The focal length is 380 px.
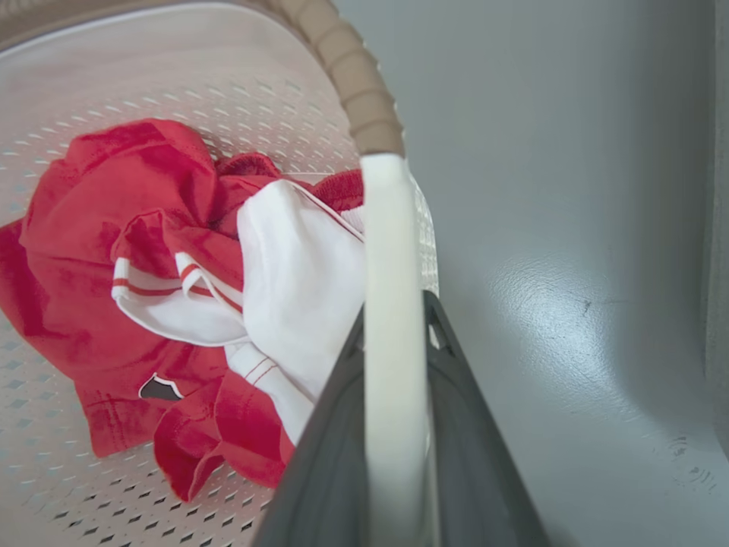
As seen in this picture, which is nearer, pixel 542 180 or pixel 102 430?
pixel 102 430

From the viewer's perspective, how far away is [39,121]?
0.623 feet

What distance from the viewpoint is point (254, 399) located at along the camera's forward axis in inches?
7.25

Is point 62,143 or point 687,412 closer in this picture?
point 62,143

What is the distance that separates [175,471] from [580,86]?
0.459m

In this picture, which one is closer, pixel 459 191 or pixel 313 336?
pixel 313 336

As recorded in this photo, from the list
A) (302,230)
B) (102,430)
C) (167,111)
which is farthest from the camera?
(102,430)

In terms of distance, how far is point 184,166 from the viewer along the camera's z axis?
175mm

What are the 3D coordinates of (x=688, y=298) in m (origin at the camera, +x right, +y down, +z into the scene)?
(0.286, 0.023, 0.306)

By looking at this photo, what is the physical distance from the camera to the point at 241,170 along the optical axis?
196mm

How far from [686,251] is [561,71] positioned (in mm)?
211

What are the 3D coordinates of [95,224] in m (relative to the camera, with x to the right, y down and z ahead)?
(-0.126, -0.023, 0.178)

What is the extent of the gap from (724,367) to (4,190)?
435mm

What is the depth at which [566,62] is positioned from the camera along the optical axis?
361 mm

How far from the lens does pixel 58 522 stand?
19.8 cm

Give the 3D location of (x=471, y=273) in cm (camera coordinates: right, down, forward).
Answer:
(10.9, 0.1, 37.1)

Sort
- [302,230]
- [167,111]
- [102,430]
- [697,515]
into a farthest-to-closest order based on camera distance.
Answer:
1. [697,515]
2. [102,430]
3. [167,111]
4. [302,230]

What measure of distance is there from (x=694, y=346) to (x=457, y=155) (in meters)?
0.281

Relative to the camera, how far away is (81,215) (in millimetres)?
179

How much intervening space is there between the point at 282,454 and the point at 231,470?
2.19 inches

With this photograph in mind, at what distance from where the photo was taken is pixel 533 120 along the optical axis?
0.366 meters

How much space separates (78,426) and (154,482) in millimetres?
64

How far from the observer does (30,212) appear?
19.0 centimetres
